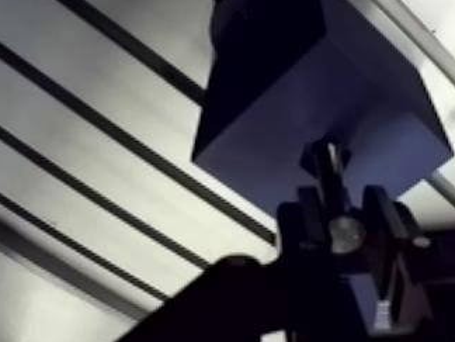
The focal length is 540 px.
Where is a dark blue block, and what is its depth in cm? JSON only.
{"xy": [312, 80], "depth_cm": 18.6}
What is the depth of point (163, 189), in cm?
31.5
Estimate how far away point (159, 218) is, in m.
0.33
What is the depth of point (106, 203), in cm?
32.9
